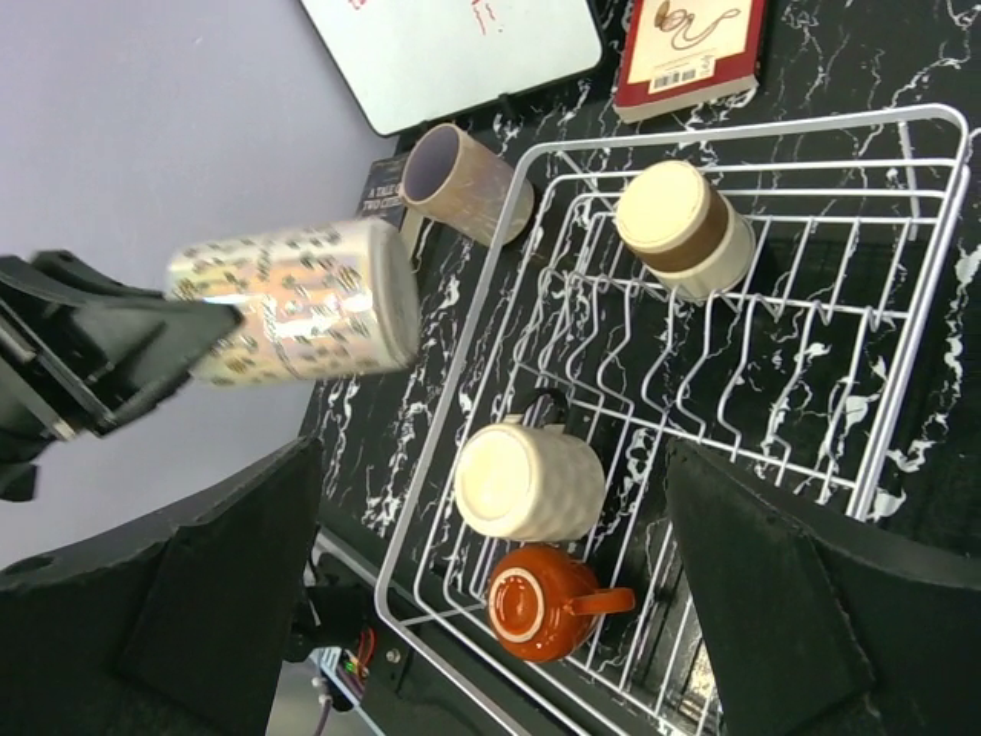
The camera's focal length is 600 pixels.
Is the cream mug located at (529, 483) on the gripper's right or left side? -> In the photo, the cream mug located at (529, 483) is found to the right of the gripper.
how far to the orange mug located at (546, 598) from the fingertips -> From the fingertips, the distance to the orange mug located at (546, 598) comes to 0.301 metres.
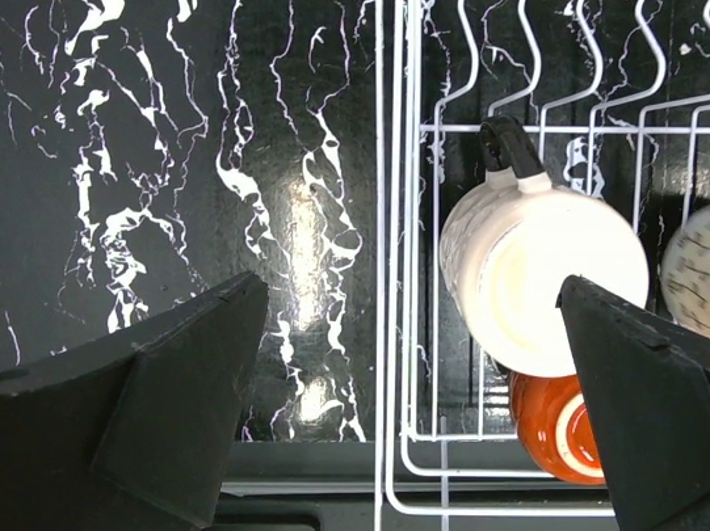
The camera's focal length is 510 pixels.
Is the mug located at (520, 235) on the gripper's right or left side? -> In the photo, the mug located at (520, 235) is found to the right of the gripper.
